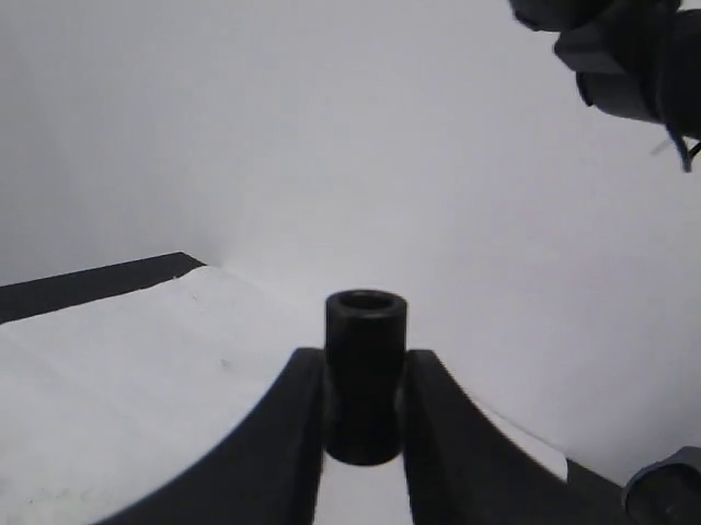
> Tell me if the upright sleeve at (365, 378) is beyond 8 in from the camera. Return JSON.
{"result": false}
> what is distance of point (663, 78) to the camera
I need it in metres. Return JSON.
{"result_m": 0.246}
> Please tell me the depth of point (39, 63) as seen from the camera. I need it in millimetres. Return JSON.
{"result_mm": 981}
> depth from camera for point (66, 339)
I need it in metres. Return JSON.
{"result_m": 0.583}
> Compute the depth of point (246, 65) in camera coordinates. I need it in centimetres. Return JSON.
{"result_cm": 80.2}
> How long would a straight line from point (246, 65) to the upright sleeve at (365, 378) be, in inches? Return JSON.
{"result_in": 30.2}
